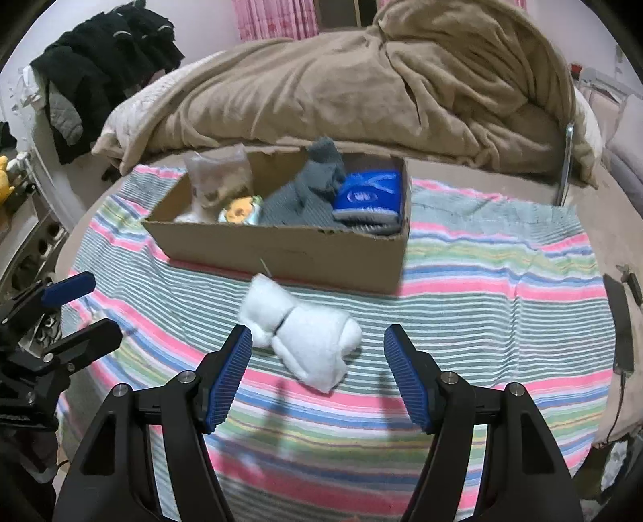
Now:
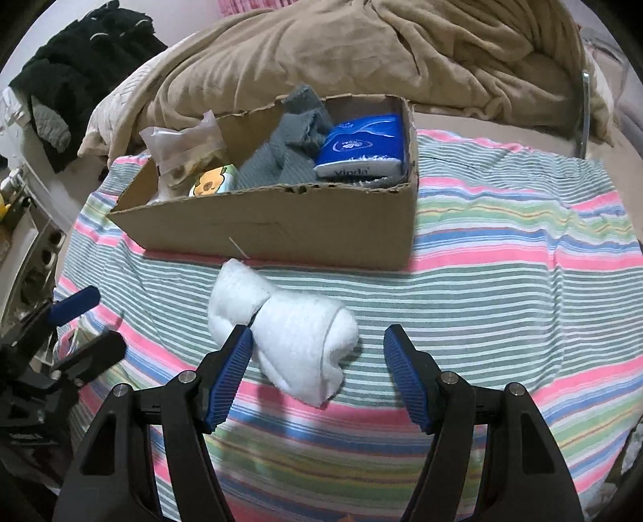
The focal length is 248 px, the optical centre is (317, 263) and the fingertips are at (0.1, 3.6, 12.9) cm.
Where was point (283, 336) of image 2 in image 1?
[306, 336]
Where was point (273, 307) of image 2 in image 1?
[298, 315]
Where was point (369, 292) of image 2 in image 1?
[367, 308]
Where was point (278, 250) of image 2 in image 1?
[298, 272]
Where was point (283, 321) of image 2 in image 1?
[307, 325]
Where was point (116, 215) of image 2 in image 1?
[150, 224]
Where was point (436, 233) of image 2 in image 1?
[419, 268]
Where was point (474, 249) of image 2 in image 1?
[448, 281]
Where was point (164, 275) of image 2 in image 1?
[192, 283]
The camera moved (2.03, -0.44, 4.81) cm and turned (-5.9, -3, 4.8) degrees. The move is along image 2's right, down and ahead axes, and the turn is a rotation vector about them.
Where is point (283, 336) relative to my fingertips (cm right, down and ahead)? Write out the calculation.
Match in image 1: (306, 336)
Lens distortion: small
With the camera's turn undone = (306, 336) rotated by (5.9, 3, -4.8) degrees = (324, 309)
Parallax in x = 324 - 283 = 41 px
Pixels from centre = 324 - 317 = 7 px
Depth = (focal length × move right - pixels from centre × move ahead) / parallax = (248 × 2.03 - 7 × 4.81) / 41 = (503.44 - 33.67) / 41 = 469.77 / 41 = 11.5 cm
Right of the camera ≈ -1.6 cm
Down from the camera ≈ 3.5 cm
Offset = (right, down, depth) - fingertips = (-1.6, 3.5, 11.5) - (0.1, 3.6, 12.9) = (-1.7, -0.1, -1.4) cm
Would closing now pinch that exact spot? yes
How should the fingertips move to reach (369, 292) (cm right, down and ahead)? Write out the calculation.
Match in image 1: (367, 308)
Lens distortion: too large to triangulate
Depth by eye ≈ 14.2 cm
Right of the camera = (x - centre x) × depth / focal length = (369 - 317) × 14.2 / 248 = 3.0 cm
Down from the camera = (y - centre y) × depth / focal length = (292 - 263) × 14.2 / 248 = 1.7 cm
Offset = (right, down, depth) - fingertips = (3.0, 1.7, 14.2) - (0.1, 3.6, 12.9) = (2.9, -1.9, 1.3) cm
Would closing now pinch that exact spot? no
